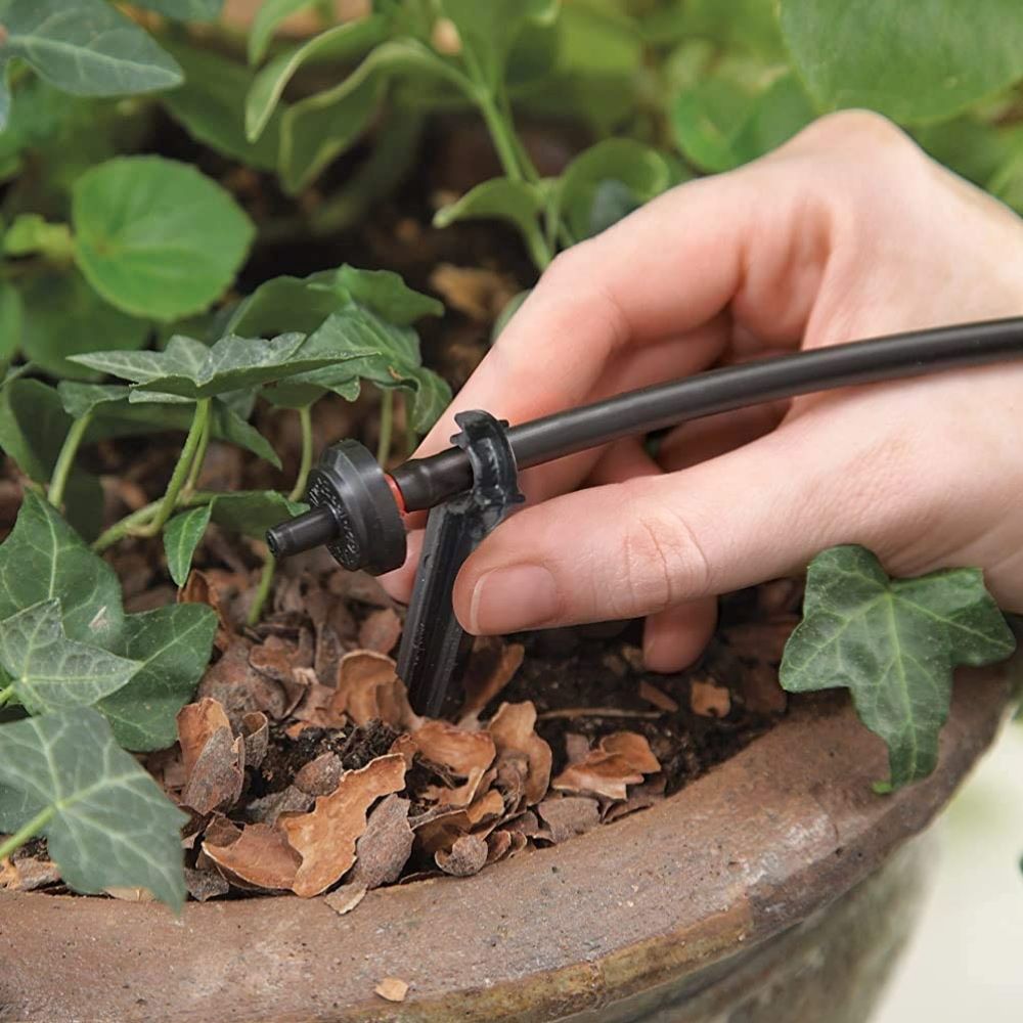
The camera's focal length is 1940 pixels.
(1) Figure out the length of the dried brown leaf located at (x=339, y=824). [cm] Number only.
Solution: 2.9
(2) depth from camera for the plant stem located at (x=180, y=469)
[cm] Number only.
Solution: 35.4
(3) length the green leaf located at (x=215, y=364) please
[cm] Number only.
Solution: 5.1
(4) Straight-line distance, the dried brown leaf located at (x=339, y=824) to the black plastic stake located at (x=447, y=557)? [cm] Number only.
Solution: 5.1
